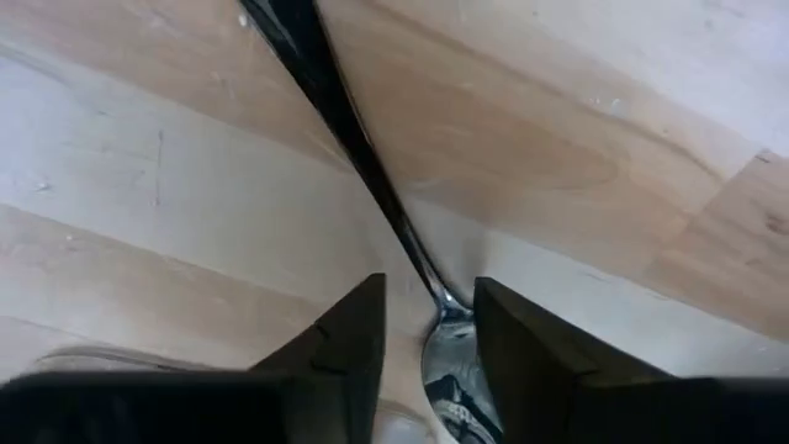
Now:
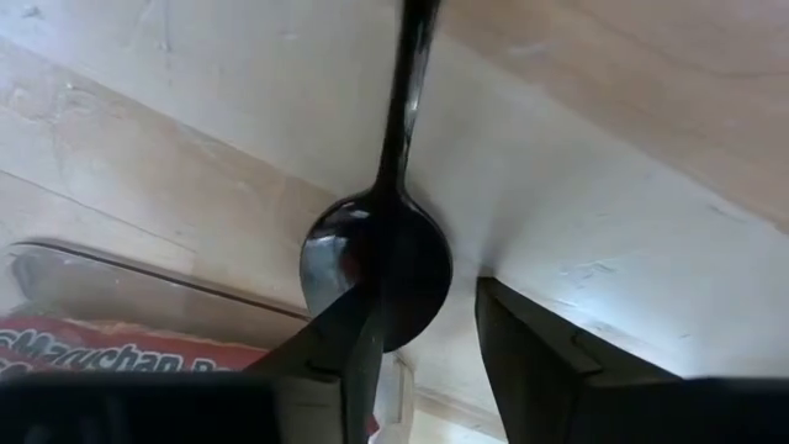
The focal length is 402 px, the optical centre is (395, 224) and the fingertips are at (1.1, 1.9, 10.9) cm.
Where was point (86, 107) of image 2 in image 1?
[83, 252]
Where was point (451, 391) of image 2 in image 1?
out of view
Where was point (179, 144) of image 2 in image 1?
[162, 272]
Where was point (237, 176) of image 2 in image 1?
[214, 294]
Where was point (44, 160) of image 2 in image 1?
[38, 298]
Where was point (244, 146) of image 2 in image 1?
[223, 269]
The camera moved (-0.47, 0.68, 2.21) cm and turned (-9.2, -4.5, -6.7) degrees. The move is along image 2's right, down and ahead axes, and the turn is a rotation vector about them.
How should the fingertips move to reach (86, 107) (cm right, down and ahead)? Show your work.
Match in image 1: (83, 252)
Lens distortion: small
Without the rotation = (83, 252) rotated by (9.2, 4.5, 6.7) degrees = (131, 154)
Parallax in y = 154 - 107 = 47 px
Pixels from centre = 154 - 224 = -70 px
Depth = (focal length * move down - pixels from centre * move ahead) / parallax = (402 * 0.68 - (-70) * 2.21) / 47 = (273.36 - (-154.7)) / 47 = 428.06 / 47 = 9.1 cm
Right of the camera = (x - centre x) * depth / focal length = (86 - 395) * 9.1 / 402 = -7.0 cm
Down from the camera = (y - centre y) * depth / focal length = (107 - 224) * 9.1 / 402 = -2.6 cm
Offset = (right, down, depth) - fingertips = (-7.0, -2.6, 9.1) - (1.1, 1.9, 10.9) = (-8.1, -4.5, -1.8) cm
Is that point where the fingertips would close? no
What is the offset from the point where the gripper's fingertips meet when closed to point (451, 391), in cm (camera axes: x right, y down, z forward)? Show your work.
Match in image 1: out of view, so can't triangulate
Depth: about 14.9 cm
Right of the camera = (x - centre x) * depth / focal length = (451 - 395) * 14.9 / 402 = 2.1 cm
Down from the camera = (y - centre y) * depth / focal length = (391 - 224) * 14.9 / 402 = 6.2 cm
Offset = (right, down, depth) - fingertips = (2.1, 6.2, 14.9) - (1.1, 1.9, 10.9) = (1.0, 4.3, 4.0) cm
Is that point where the fingertips would close? no
